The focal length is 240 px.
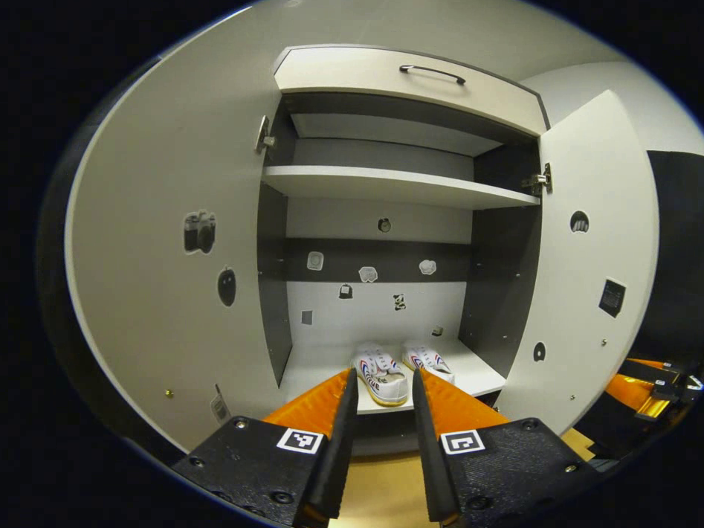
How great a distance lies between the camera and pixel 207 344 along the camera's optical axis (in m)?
0.17

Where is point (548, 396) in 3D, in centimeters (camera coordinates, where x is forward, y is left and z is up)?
(26.2, -35.4, -28.8)

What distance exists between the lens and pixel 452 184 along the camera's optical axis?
1.098 feet

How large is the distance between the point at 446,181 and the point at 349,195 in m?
0.24

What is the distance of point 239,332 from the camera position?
0.25 metres

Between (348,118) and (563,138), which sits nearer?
(563,138)

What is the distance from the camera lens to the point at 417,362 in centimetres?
48.7

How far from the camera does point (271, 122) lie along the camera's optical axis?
0.28 metres

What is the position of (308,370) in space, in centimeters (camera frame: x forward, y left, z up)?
(49.6, 10.9, -27.8)

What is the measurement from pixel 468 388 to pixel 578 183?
51.4cm

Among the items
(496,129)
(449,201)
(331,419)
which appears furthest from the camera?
(449,201)

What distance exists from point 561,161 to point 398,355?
2.105 feet

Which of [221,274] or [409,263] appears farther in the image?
[409,263]

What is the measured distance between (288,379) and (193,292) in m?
0.39

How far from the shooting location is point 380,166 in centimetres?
56.7

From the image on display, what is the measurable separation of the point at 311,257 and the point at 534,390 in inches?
24.33

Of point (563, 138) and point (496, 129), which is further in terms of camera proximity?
point (496, 129)

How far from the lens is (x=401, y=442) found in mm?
428

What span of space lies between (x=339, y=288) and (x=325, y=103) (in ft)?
1.58

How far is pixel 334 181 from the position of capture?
1.199ft

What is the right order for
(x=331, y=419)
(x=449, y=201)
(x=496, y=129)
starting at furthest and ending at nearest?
(x=449, y=201)
(x=496, y=129)
(x=331, y=419)

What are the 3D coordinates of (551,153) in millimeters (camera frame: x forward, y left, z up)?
(285, -369, 249)

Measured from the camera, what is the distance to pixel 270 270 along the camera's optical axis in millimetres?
441
